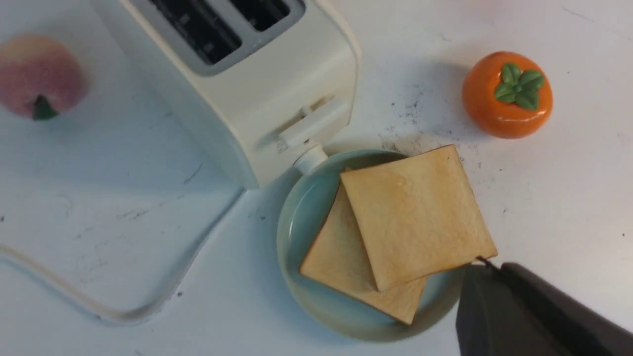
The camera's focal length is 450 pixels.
the depth at the surface at (x=81, y=111)? (in cm) Answer in JSON.
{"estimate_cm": 43.7}
Is the surface at (x=61, y=236) less than 90 centimetres out from the lens? Answer in JSON.
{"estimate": true}
In this picture, how far from the camera is the surface at (x=22, y=73)? (in cm) Answer in JSON.
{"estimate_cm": 37.6}
Compute the depth of the surface at (x=413, y=276) in camera coordinates. (in cm) Answer in JSON.
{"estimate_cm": 39.5}
